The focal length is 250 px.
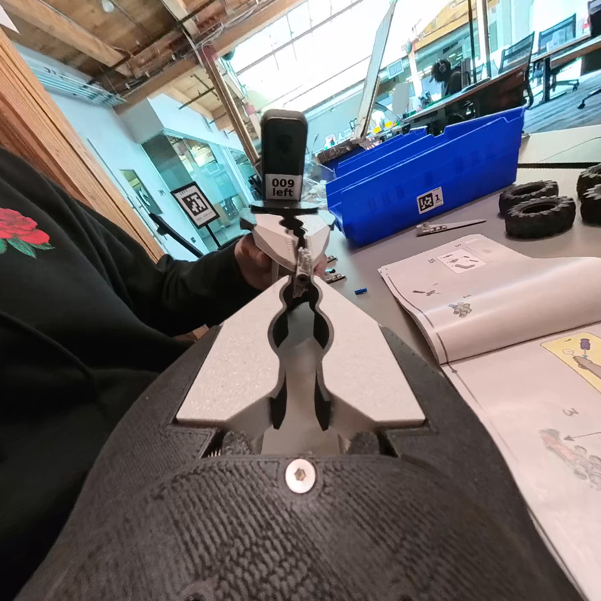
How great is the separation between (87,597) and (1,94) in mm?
964

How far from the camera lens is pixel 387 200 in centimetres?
40.8

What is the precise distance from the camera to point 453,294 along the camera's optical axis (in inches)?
8.99

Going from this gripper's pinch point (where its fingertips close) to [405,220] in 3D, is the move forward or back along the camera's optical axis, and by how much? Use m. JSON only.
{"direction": "forward", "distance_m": 0.277}

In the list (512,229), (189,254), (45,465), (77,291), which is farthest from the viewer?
(189,254)

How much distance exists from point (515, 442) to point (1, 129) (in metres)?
1.036

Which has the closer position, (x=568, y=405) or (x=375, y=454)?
(x=375, y=454)

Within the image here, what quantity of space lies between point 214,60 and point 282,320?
574.2 cm

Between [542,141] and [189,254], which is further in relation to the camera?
[189,254]

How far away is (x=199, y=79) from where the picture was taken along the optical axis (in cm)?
494.8

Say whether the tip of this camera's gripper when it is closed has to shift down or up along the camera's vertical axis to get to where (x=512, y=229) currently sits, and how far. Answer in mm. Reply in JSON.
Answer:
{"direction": "up", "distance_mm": 66}

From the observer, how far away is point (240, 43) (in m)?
4.081

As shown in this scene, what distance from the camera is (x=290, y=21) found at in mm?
4482

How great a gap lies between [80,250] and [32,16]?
4.268m

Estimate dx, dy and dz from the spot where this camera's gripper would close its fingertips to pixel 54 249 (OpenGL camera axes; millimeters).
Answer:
(-239, 35, -92)

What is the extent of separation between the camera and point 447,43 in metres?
4.456

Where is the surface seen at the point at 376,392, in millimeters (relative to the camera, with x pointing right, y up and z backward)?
(21, -26, -70)

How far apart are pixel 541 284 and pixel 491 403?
3.83 inches

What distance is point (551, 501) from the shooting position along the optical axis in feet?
0.366

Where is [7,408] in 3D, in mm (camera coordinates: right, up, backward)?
(-207, -76, -177)

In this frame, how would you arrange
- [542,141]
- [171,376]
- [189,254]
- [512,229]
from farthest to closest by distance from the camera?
1. [189,254]
2. [542,141]
3. [512,229]
4. [171,376]

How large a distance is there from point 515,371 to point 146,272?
423 millimetres

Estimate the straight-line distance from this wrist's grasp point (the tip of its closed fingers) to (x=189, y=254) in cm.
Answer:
448.8

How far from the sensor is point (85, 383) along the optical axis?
0.719ft

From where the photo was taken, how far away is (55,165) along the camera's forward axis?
62.7 cm

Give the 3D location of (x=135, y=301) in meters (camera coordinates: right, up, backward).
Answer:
(-0.227, -0.002, -0.346)

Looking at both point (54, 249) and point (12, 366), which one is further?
point (54, 249)
